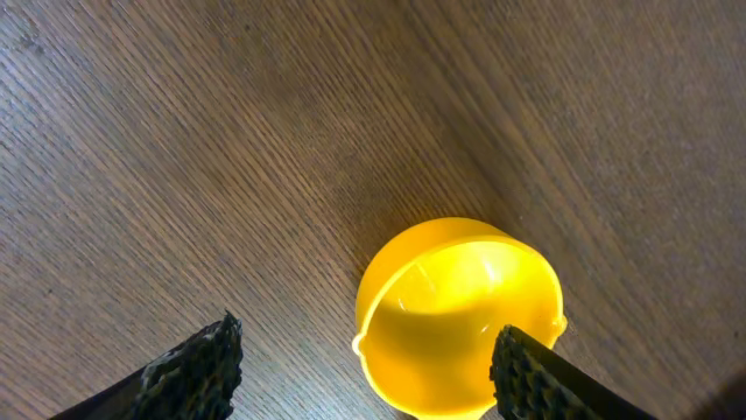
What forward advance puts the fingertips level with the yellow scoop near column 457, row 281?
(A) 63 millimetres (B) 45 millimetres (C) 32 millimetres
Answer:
(B) 45 millimetres
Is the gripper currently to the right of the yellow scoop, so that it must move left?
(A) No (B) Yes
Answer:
(A) No
